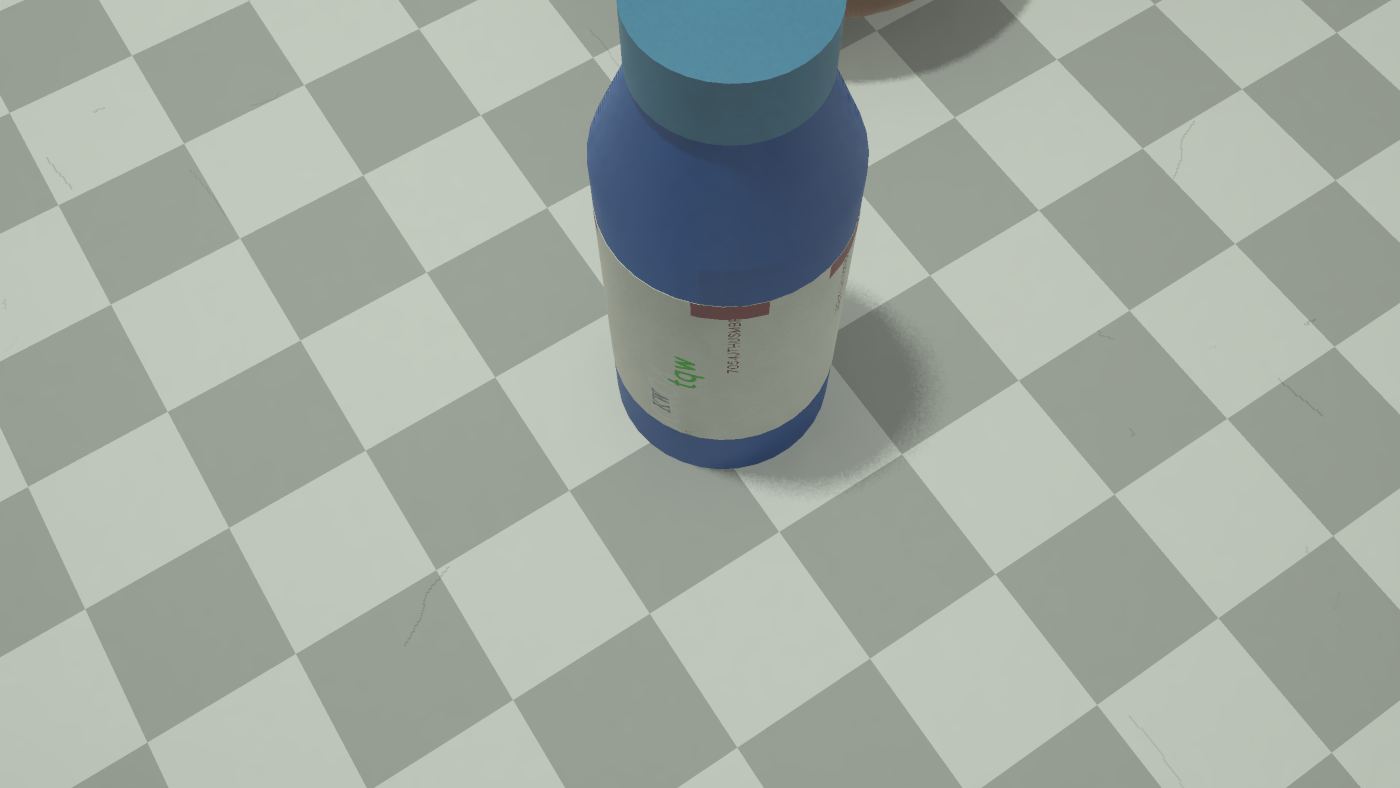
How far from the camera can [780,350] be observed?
0.222 m

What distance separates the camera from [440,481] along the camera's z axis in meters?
0.264

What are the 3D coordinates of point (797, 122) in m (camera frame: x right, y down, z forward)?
(0.013, -0.036, 0.178)

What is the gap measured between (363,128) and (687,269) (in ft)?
0.442

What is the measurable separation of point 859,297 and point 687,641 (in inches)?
3.24

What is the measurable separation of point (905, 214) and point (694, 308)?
0.099 metres

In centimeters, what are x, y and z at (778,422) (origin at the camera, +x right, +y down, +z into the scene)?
(1.5, 0.5, 25.0)

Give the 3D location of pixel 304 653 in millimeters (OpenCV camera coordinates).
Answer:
(-74, 49, 249)

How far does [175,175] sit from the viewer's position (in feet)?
0.968

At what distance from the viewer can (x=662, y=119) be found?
0.178m

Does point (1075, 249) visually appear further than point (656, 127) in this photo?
Yes

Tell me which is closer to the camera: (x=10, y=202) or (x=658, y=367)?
(x=658, y=367)

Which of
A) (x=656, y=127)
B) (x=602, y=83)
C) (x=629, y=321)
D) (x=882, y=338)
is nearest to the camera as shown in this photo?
(x=656, y=127)

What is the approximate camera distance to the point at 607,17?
31.4 cm

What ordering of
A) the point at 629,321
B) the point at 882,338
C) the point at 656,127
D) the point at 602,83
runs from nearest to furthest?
the point at 656,127 → the point at 629,321 → the point at 882,338 → the point at 602,83

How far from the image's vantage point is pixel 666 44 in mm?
169

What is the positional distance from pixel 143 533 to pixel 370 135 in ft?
0.330

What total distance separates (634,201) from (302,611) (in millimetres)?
113

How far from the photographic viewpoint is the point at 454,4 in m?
0.315

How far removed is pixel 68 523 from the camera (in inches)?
10.24

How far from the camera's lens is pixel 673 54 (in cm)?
16.8
